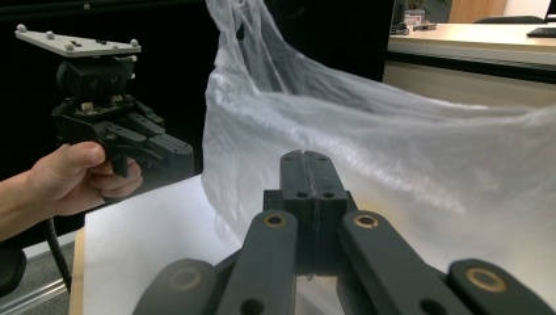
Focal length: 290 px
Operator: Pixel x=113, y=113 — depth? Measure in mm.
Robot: 254 mm
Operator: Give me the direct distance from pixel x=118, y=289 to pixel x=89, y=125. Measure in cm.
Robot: 26.6 cm
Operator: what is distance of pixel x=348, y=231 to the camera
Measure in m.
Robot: 0.067 m
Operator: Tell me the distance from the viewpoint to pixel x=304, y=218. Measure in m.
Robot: 0.081 m
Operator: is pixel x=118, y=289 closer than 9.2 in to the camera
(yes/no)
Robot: no
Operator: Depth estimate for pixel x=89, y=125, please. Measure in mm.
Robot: 231 mm
